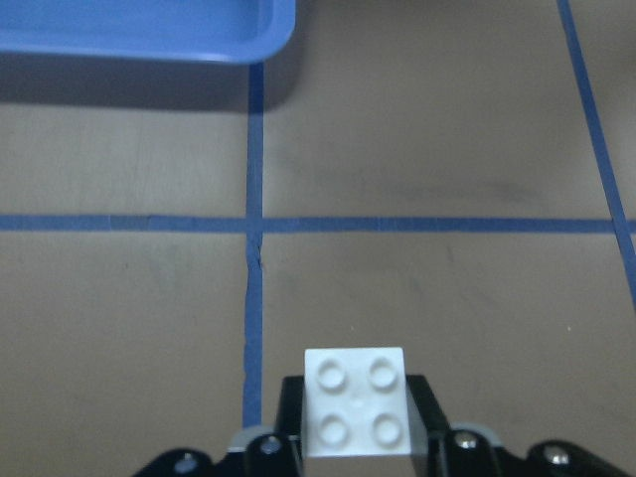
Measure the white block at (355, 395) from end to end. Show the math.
Physical span: about 3.1 cm
Endpoints: (355, 349), (357, 454)
Span in the image = sqrt((357 - 355)^2 + (454 - 349)^2) = 105 px
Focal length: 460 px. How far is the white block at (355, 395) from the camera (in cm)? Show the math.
Distance = focal length * physical span / span in the image = 460 * 3.1 / 105 = 13.6 cm
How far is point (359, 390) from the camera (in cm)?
14.5
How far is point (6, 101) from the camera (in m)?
0.290
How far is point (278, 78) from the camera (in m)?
0.314
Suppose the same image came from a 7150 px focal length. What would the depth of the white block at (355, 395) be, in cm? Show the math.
Distance = focal length * physical span / span in the image = 7150 * 3.1 / 105 = 211.1 cm
